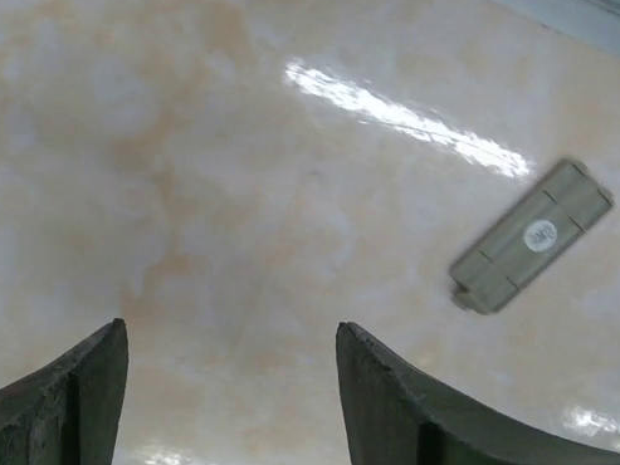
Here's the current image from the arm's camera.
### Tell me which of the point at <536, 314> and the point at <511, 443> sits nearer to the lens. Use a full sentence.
Checking the point at <536, 314> against the point at <511, 443>, the one with less depth is the point at <511, 443>.

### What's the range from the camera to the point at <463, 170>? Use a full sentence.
The camera is separated from the point at <463, 170> by 7.8 inches.

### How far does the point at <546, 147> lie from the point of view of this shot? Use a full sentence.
The camera's distance to the point at <546, 147> comes out to 7.8 inches.

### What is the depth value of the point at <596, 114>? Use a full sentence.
Along the camera's viewing axis, the point at <596, 114> is 7.8 inches out.

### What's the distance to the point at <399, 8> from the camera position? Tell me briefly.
The point at <399, 8> is at a depth of 7.3 inches.

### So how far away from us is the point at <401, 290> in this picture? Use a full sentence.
The distance from the camera to the point at <401, 290> is 8.0 inches.

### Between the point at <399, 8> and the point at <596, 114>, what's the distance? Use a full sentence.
The segment joining the point at <399, 8> and the point at <596, 114> has a length of 3.0 inches.

